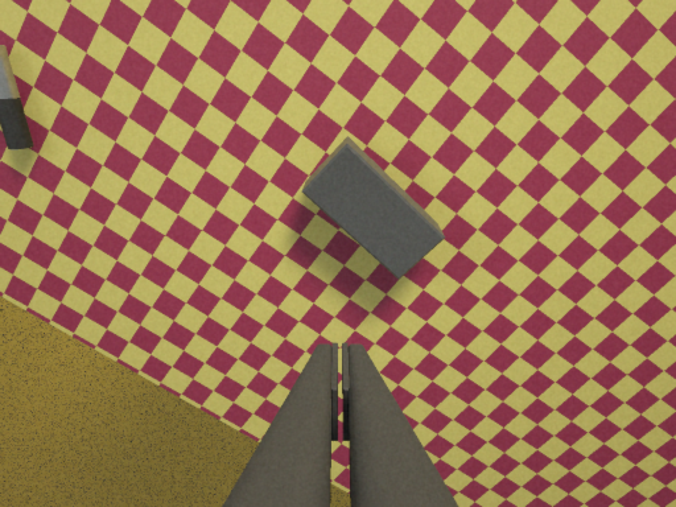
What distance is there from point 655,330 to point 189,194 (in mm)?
254

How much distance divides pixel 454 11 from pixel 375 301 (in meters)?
0.14

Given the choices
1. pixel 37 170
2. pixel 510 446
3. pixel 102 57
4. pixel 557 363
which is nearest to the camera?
pixel 102 57

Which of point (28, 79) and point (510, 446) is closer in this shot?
point (28, 79)

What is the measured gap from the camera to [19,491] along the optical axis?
129.2 centimetres

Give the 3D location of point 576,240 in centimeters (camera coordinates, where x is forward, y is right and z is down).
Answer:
(23.0, 11.9, -0.6)

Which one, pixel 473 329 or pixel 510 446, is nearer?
pixel 473 329

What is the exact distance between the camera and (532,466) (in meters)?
0.29

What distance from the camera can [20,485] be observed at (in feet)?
4.21

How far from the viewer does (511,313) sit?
246 millimetres

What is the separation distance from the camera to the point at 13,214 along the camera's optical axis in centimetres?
23.4

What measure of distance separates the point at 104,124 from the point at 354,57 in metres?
0.12

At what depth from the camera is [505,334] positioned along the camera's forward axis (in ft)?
0.82

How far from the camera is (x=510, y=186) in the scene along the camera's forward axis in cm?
22.1

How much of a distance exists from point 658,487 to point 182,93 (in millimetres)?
358

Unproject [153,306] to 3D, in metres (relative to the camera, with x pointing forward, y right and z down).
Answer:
(0.252, -0.101, 0.029)

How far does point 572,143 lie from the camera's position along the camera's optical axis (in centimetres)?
21.3
